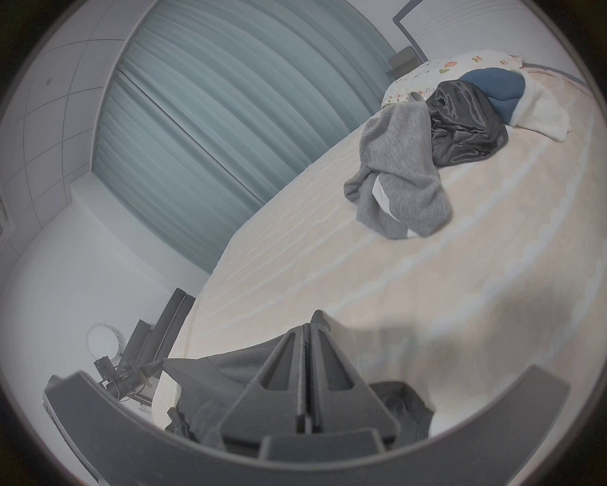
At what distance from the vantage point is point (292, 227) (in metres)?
0.494

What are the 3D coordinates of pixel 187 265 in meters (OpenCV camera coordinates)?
(-1.781, 0.335, 2.186)

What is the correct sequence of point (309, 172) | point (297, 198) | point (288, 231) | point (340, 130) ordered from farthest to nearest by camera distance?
point (340, 130)
point (309, 172)
point (297, 198)
point (288, 231)

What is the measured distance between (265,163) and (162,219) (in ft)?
5.417

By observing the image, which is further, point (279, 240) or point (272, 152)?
point (272, 152)

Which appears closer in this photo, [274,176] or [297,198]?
[297,198]

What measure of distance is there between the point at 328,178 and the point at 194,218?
1.808m

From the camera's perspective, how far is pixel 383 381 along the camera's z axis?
0.107 metres

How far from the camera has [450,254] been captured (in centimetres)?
13.4

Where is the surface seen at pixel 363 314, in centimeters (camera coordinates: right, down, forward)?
(6.8, 7.9, 16.8)

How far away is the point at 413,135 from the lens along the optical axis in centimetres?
17.4

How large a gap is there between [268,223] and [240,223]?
3.601ft

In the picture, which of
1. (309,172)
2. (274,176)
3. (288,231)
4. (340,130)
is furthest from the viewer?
(274,176)

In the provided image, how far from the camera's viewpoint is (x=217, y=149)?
1.227m

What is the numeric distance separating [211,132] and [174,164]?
1.850 ft

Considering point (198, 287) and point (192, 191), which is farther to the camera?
point (198, 287)

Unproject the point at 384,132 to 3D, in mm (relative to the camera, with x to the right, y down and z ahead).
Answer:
(120, -163, 196)

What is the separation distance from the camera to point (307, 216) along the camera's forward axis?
1.507ft

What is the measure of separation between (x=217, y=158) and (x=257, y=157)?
1.289 ft

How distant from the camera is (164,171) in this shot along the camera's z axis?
1338 mm

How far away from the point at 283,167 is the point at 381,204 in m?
1.253

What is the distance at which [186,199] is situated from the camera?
1565 millimetres

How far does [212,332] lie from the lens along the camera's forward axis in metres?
0.420
